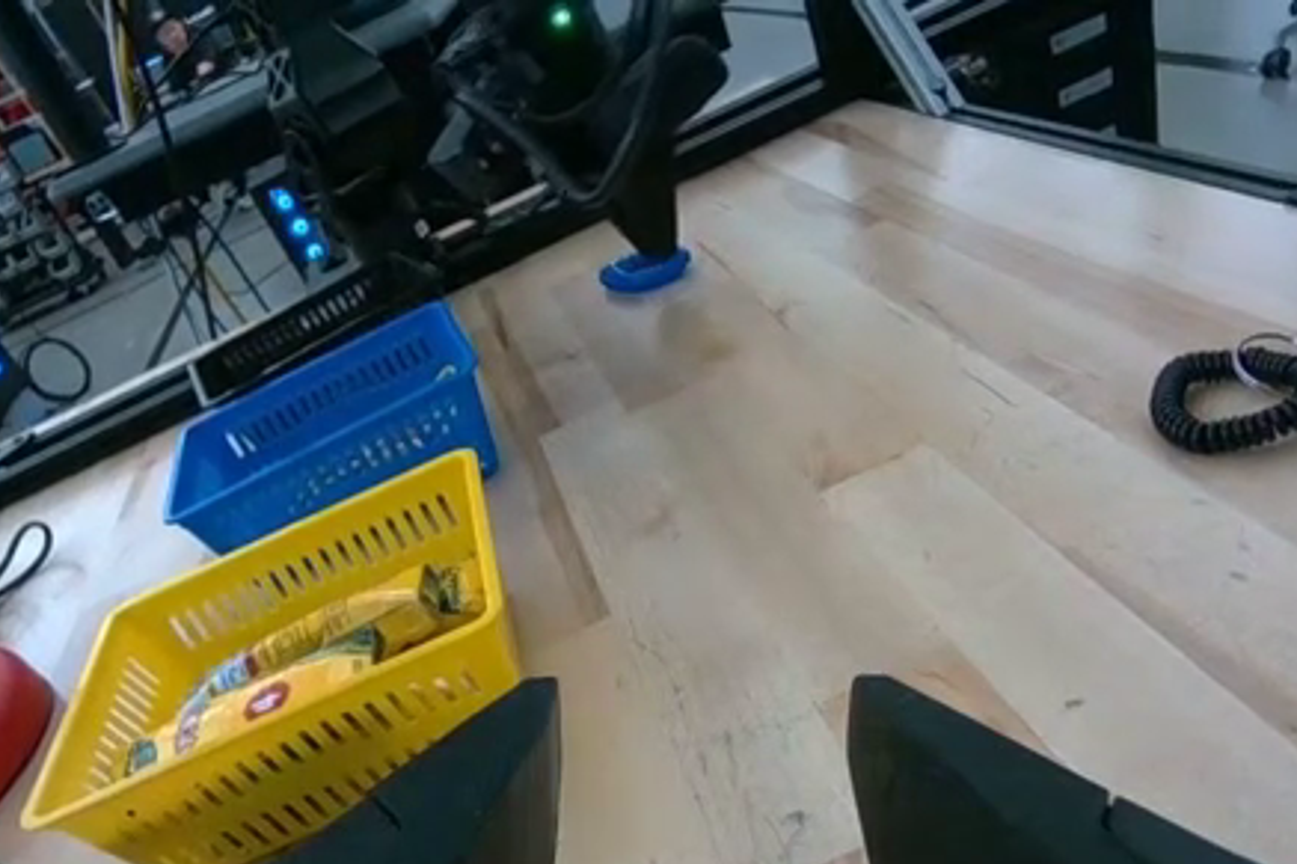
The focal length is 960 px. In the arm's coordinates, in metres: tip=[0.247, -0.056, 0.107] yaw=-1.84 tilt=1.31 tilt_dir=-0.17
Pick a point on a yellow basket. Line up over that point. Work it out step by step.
Yellow basket: pixel (221, 806)
Where the gripper would land: below the picture
Offset right in the picture ≈ -0.176 m
Offset up in the picture ≈ 0.108 m
Picture right, in the arm's axes = (cos(yaw), sin(yaw)) = (cos(-1.84), sin(-1.84)) = (-0.266, -0.964)
Picture up, in the arm's axes = (-sin(yaw), cos(yaw)) = (0.964, -0.266)
Move = offset right × picture right + offset up × picture up = -0.176 × (-0.266, -0.964) + 0.108 × (0.964, -0.266) = (0.151, 0.141) m
New position = tip + move = (0.247, -0.056) + (0.151, 0.141) = (0.398, 0.085) m
Distance to move = √(0.151² + 0.141²) = 0.207 m
Lined up before moving (within 0.02 m)? 0.207 ≥ 0.02, so no
